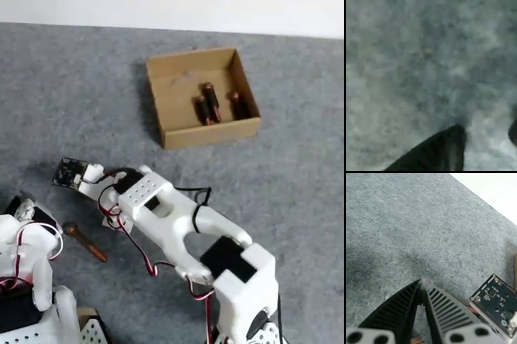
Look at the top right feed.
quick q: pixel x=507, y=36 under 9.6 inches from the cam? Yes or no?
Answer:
Yes
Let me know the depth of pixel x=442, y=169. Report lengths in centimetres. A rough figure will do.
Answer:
11 centimetres
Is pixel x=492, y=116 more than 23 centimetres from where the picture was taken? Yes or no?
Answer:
No
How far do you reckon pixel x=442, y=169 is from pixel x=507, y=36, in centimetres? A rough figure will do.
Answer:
5 centimetres
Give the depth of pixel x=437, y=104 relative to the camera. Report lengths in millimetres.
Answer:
125 millimetres
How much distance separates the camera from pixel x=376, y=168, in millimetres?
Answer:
135 millimetres
